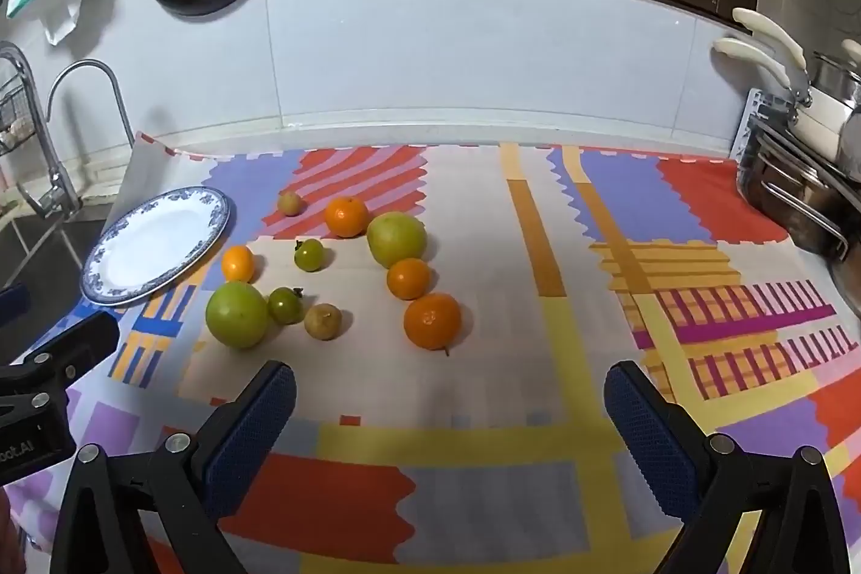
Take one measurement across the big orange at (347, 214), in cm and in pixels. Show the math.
Real size ≈ 4.0 cm
Endpoints: (347, 196), (347, 238)
Size in the image = 238 - 196 = 42 px
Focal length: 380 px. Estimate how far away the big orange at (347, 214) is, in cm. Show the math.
Distance from the camera = focal length × real size / size in the image = 380 × 4.0 / 42 = 36.2 cm
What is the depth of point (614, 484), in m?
0.180
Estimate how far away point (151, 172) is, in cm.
42.2
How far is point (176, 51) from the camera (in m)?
0.391
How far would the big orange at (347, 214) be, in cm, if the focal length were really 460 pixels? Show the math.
Distance from the camera = focal length × real size / size in the image = 460 × 4.0 / 42 = 43.8 cm
